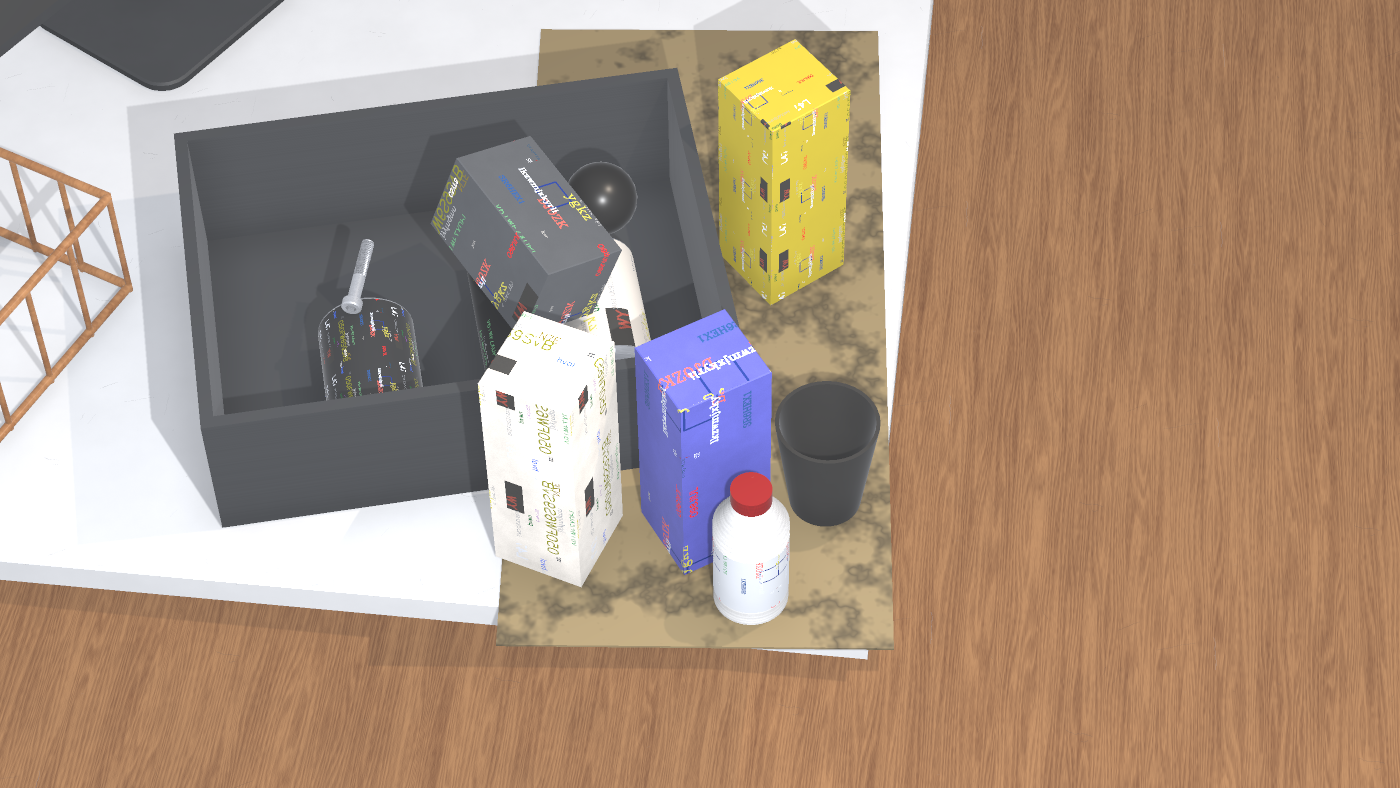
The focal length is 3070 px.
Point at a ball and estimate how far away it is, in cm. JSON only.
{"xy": [606, 193], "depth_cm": 235.4}
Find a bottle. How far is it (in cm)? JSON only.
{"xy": [751, 552], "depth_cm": 217.7}
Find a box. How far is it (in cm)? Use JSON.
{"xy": [698, 429], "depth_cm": 215.0}
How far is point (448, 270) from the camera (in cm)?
246.3
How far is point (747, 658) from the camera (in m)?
3.191
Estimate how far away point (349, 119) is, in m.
2.408
